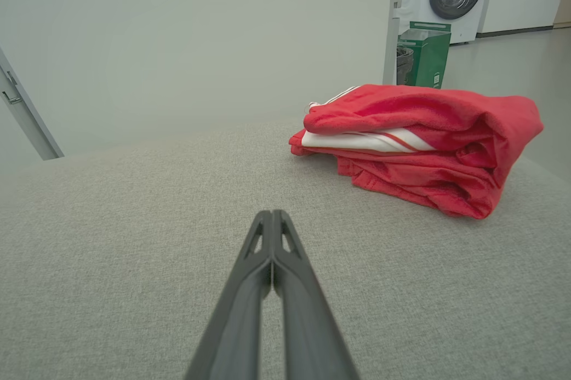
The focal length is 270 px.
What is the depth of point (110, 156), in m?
0.400
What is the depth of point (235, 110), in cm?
71.7
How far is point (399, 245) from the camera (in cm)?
20.9
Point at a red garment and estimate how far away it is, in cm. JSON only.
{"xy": [478, 127], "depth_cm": 19.6}
